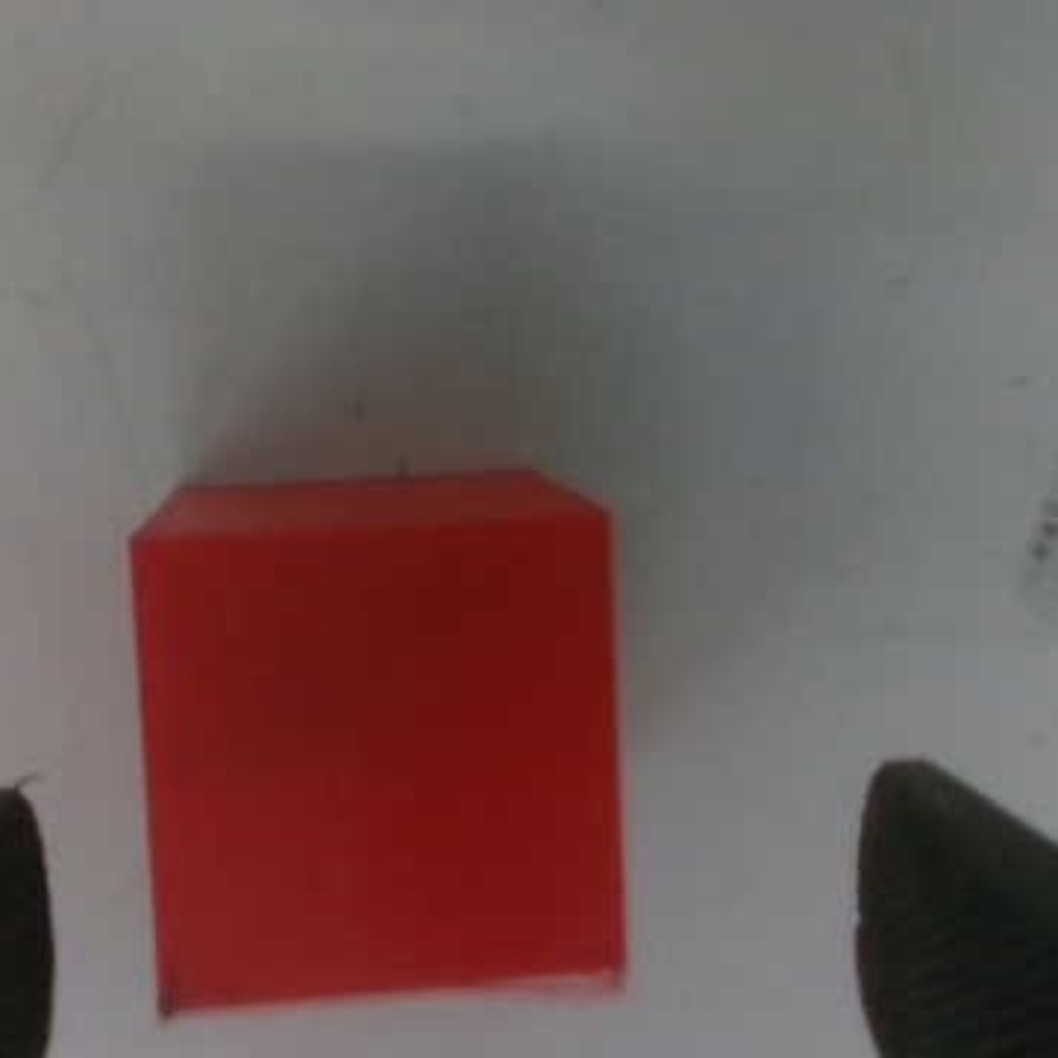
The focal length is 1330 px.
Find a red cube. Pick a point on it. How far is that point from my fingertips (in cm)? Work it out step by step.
Where the fingertips would meet: at (470, 855), depth ≈ 11.9 cm
Red cube: at (371, 739), depth ≈ 12.9 cm
Forward = object depth - fingertip depth = 12.9 - 11.9 = 1.0 cm
Right of the fingertips ≈ -0.9 cm
Down from the fingertips ≈ -0.9 cm
Distance = √(forward² + right² + down²) = √(1.0² + (-0.9)² + (-0.9)²) = 1.6 cm
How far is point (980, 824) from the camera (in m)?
0.10
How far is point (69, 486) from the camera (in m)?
0.17
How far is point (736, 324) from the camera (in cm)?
17.6
